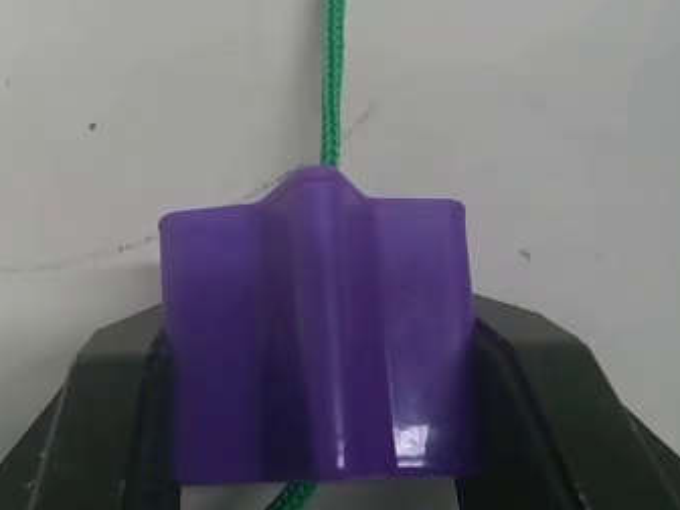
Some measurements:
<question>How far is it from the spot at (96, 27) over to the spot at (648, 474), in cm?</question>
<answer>Close to 8.9 cm.</answer>
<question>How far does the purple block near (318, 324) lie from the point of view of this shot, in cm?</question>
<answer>7.7 cm.</answer>
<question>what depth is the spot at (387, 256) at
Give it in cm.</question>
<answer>Depth: 8.4 cm.</answer>
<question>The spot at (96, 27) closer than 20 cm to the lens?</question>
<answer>Yes.</answer>
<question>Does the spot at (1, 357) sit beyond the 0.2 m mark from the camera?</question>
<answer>No.</answer>
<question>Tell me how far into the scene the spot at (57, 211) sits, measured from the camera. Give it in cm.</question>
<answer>I'd say 10.5 cm.</answer>
